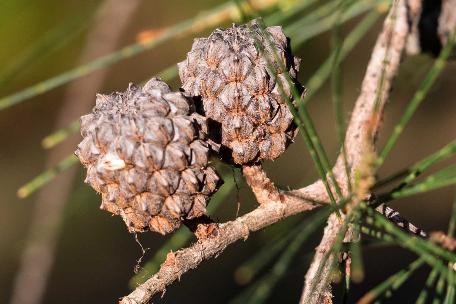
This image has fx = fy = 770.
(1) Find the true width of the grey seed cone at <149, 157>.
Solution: 1.5 centimeters
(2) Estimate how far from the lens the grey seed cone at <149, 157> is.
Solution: 9.0 centimeters
